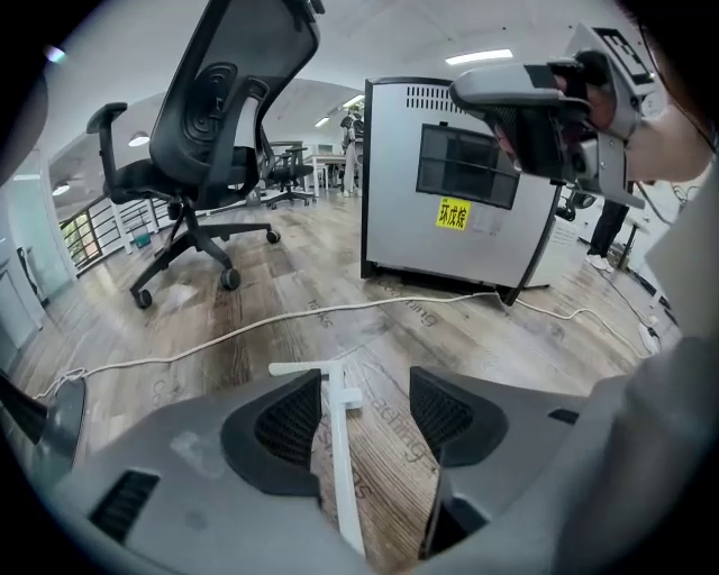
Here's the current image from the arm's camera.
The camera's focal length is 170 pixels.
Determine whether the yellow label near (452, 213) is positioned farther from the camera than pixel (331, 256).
no
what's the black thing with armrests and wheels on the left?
it's an office chair.
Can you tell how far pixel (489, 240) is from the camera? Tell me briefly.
I'd say 304 mm.
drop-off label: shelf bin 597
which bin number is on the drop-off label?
bin 597
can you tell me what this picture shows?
it's a wide fisheye view of an office with a wood-look floor, seen from a gripper whose jaws are around a white t-shaped object.
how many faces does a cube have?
a cube has six faces.
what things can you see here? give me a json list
["office chair", "grey cabinet", "yellow label", "white cable", "white t-shaped object", "gripper jaws", "handheld device", "ceiling lights", "wood-look floor"]
